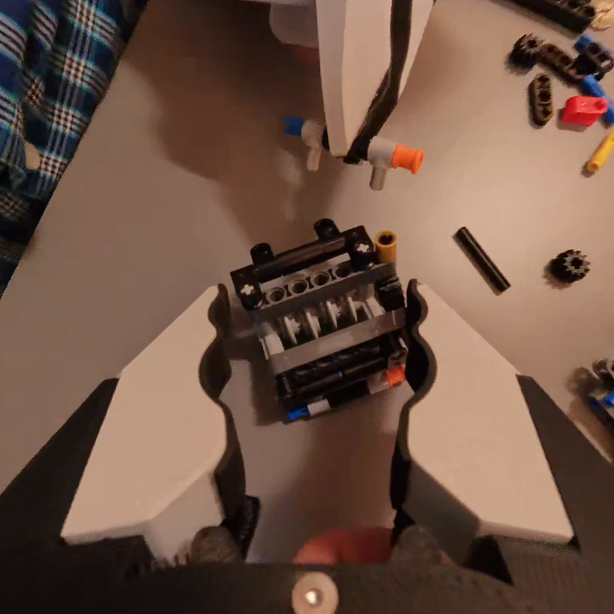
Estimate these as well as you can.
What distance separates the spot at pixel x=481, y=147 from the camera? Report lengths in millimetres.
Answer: 176 mm from the camera.
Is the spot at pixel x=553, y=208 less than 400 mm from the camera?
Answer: yes
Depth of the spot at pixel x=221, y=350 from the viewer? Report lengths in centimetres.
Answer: Roughly 10.2 cm.
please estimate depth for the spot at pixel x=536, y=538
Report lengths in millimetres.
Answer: The camera is 58 mm from the spot at pixel x=536, y=538.
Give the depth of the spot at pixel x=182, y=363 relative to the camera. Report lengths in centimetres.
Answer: 9.4 cm or so.
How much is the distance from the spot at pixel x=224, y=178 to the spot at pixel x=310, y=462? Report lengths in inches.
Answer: That's roughly 4.9 in.
